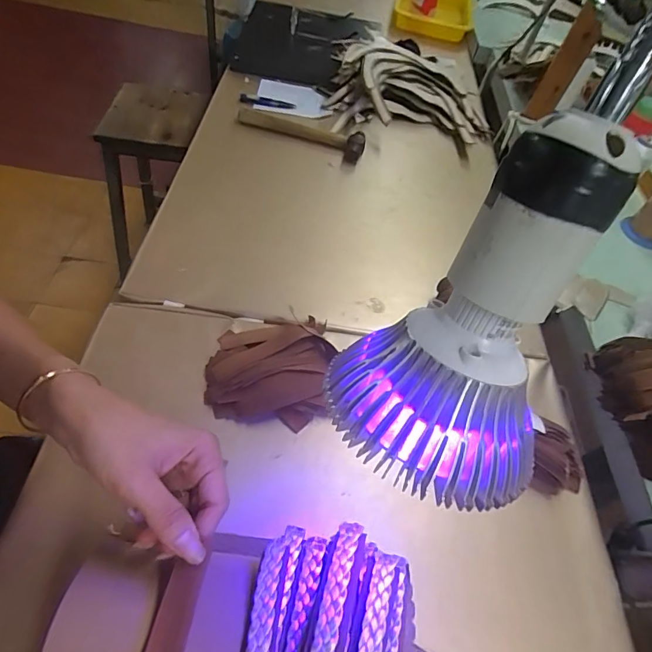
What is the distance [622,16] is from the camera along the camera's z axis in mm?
1047

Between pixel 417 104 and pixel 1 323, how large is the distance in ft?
2.44

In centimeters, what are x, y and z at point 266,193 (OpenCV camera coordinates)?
(-9.6, -21.4, 68.9)

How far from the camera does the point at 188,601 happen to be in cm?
23.5

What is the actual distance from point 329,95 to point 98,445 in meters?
0.75

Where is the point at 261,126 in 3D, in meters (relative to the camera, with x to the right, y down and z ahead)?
(-0.108, -0.333, 0.712)

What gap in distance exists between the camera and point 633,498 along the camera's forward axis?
1.408 feet

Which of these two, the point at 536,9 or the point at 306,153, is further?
the point at 536,9

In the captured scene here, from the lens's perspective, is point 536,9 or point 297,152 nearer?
point 297,152

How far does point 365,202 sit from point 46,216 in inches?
48.91

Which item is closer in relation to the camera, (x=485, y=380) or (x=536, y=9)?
(x=485, y=380)

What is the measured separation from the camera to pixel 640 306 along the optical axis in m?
0.52

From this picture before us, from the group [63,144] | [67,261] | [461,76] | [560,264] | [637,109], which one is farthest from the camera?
[63,144]

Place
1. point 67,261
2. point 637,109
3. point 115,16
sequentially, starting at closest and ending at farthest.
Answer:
point 637,109
point 67,261
point 115,16

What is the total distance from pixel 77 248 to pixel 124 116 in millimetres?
522

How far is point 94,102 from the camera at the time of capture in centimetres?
178.7

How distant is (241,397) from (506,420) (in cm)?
30.8

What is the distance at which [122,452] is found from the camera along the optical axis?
24.8cm

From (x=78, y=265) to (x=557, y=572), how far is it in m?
1.40

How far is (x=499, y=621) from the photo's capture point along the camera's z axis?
1.167ft

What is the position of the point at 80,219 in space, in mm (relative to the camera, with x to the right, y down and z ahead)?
(-804, -348, 1397)

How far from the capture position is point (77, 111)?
5.764 ft

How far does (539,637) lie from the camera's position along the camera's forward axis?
0.35 metres
